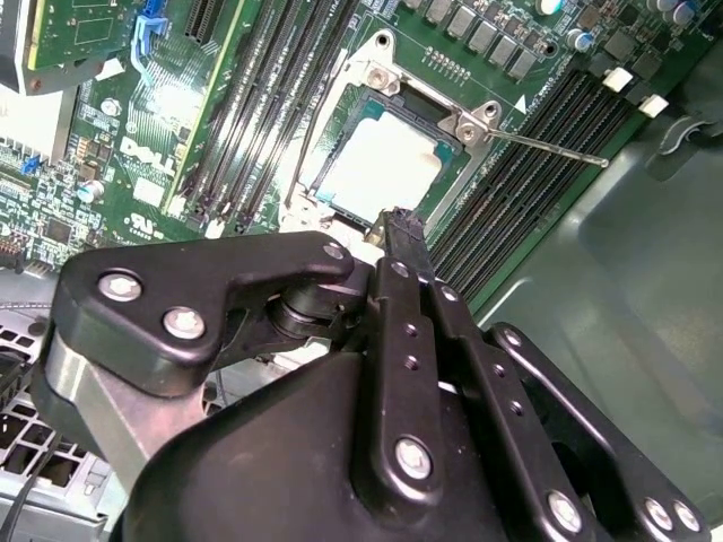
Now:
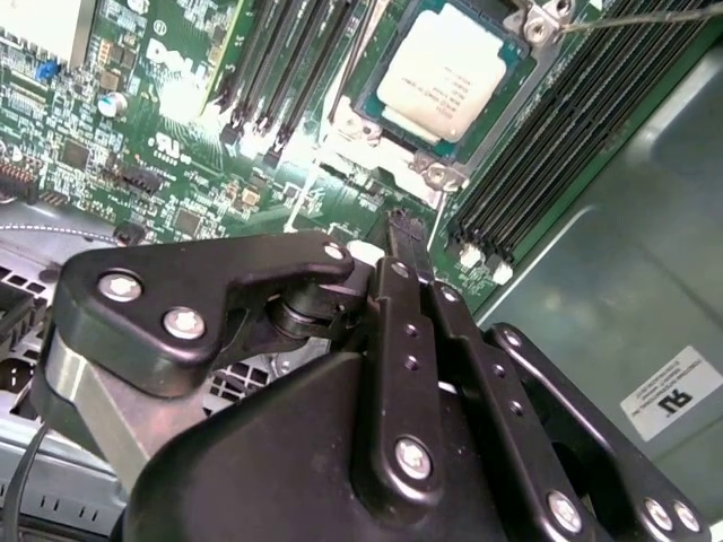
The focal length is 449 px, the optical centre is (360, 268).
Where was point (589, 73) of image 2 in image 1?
[519, 165]
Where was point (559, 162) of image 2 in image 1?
[497, 238]
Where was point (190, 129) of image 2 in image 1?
[161, 210]
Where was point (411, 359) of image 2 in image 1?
on the gripper
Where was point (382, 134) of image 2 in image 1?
[334, 217]
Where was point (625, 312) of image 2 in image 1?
hidden
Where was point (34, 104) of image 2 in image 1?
[20, 189]
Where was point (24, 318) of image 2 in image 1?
[11, 385]
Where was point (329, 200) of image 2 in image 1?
hidden
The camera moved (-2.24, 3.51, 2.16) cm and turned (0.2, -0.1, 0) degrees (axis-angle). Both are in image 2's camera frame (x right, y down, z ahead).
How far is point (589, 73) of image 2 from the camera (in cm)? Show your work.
Match in image 1: (519, 165)
Lens distortion: small
Without the rotation = (519, 165) rotated by (-0.2, 0.1, 0) degrees = (520, 167)
Shift in y = 167 - 73 = 94 px
Pixels from centre = 167 - 268 = -101 px
Depth = (focal length × move down - pixels from centre × move ahead) / shift = (449 × 3.51 - (-101) × 2.16) / 94 = (1575.99 - (-218.16)) / 94 = 1794.15 / 94 = 19.1 cm
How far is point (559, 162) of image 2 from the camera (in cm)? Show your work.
Match in image 1: (497, 238)
Lens distortion: small
Without the rotation = (497, 238) rotated by (-0.2, 0.1, 0) degrees = (498, 240)
Shift in y = 240 - 162 = 78 px
Pixels from centre = 240 - 268 = -28 px
Depth = (focal length × move down - pixels from centre × move ahead) / shift = (449 × 3.51 - (-28) × 2.16) / 78 = (1575.99 - (-60.48)) / 78 = 1636.47 / 78 = 21.0 cm
